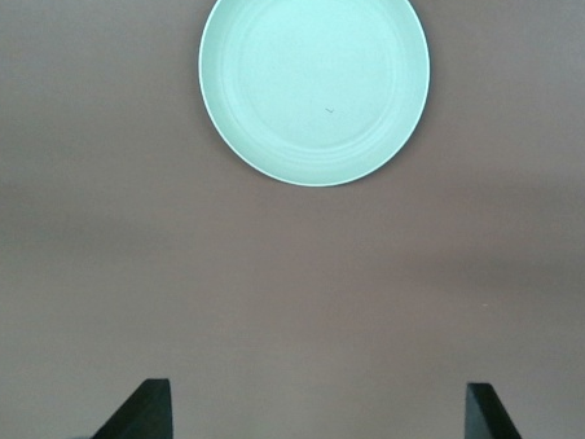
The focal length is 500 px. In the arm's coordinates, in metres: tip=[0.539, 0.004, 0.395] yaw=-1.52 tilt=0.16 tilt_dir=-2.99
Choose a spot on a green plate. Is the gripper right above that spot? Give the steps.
Green plate: at (315, 69)
Spot straight below the gripper: (336, 169)
Error right in the image ≈ -0.019 m
Error up in the image ≈ 0.102 m
Image right, in the arm's axes = (cos(yaw), sin(yaw)) = (cos(-1.52), sin(-1.52)) = (0.051, -0.999)
Image up, in the arm's axes = (-sin(yaw), cos(yaw)) = (0.999, 0.051)
Move = error right * image right + error up * image up = -0.019 * (0.051, -0.999) + 0.102 * (0.999, 0.051) = (0.101, 0.024) m
New position = tip + move = (0.539, 0.004) + (0.101, 0.024) = (0.640, 0.028) m
Distance to move = sqrt(0.101^2 + 0.024^2) = 0.104 m
Lined up (within 0.02 m)? 0.104 >= 0.02, so no
